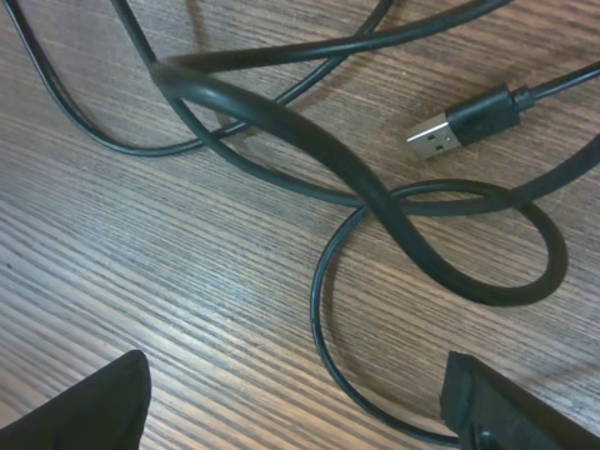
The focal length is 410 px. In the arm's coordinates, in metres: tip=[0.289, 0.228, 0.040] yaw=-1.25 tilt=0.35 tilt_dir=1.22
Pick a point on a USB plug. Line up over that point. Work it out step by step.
USB plug: pixel (485, 114)
Going straight down, the gripper lands at: (343, 292)
Offset right in the picture ≈ 0.039 m
Offset up in the picture ≈ 0.061 m
Picture right, in the arm's axes = (cos(yaw), sin(yaw)) = (cos(-1.25), sin(-1.25)) = (0.315, -0.949)
Picture up, in the arm's axes = (-sin(yaw), cos(yaw)) = (0.949, 0.315)
Move = offset right * picture right + offset up * picture up = 0.039 * (0.315, -0.949) + 0.061 * (0.949, 0.315) = (0.070, -0.018) m
Target = tip + move = (0.289, 0.228) + (0.070, -0.018) = (0.359, 0.210) m
Length of the move = sqrt(0.070^2 + (-0.018)^2) = 0.072 m
Lined up already (within 0.02 m)? 0.072 >= 0.02, so no
